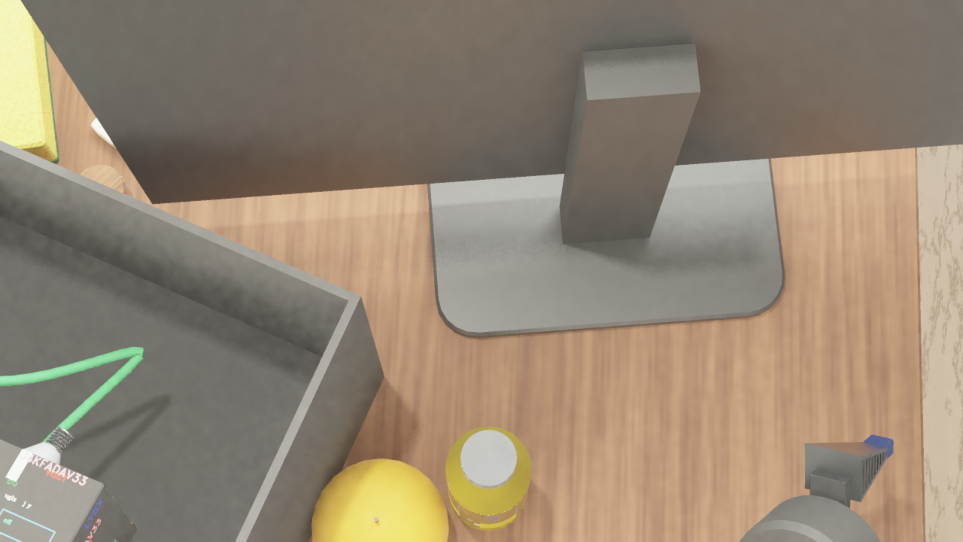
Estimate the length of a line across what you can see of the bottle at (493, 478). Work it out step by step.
Actual size ≈ 4.6 cm
Edge pixels: (446, 478), (530, 478)
Size in the image = 530 - 446 = 84 px
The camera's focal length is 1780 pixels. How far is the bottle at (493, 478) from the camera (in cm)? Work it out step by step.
Distance from the camera = focal length · actual size / size in the image = 1780 · 4.6 / 84 = 97.5 cm
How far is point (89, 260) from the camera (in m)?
1.125
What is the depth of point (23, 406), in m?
1.102
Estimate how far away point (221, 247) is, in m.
0.907
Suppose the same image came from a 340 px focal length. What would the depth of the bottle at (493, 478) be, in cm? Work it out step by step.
Distance from the camera = focal length · actual size / size in the image = 340 · 4.6 / 84 = 18.6 cm
